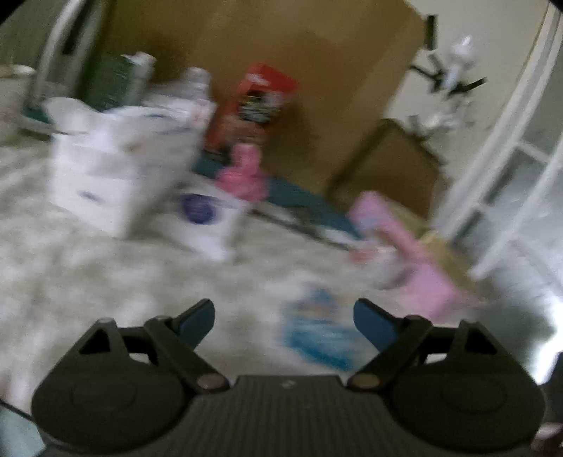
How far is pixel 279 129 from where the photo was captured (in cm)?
52.4

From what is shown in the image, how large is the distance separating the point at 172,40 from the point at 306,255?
1.540 ft

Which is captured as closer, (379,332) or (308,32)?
(379,332)

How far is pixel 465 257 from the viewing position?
70.2 centimetres

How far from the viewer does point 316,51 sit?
1.414ft

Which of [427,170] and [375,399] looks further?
[427,170]

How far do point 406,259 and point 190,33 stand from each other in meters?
0.553

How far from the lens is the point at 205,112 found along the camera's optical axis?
0.387 m

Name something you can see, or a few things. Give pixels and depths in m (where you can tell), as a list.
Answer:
- pink box [404, 246]
- blue-printed pack [318, 334]: 0.179 m
- tall white pack [116, 162]: 0.142 m

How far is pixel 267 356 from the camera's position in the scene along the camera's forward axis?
0.570ft

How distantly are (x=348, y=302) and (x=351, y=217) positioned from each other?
30.9 cm

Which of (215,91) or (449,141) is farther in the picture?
(449,141)

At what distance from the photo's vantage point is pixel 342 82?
484mm

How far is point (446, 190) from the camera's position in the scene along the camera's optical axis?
2.350 feet

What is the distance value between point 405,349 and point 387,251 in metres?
0.287

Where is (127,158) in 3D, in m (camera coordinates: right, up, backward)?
(-0.108, 0.056, -0.146)

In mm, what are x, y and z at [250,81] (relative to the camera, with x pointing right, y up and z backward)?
(-61, 257, -362)

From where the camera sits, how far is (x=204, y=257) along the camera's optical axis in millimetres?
216
